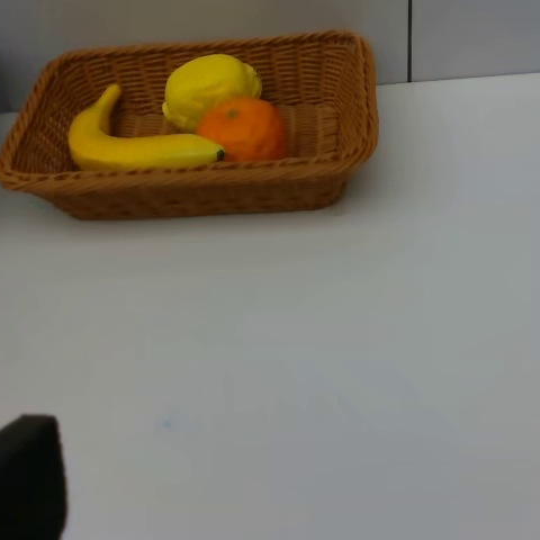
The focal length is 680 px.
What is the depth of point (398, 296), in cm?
49.1
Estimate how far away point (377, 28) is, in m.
0.631
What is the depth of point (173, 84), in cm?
57.6
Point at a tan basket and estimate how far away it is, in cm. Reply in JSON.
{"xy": [236, 192], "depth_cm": 53.1}
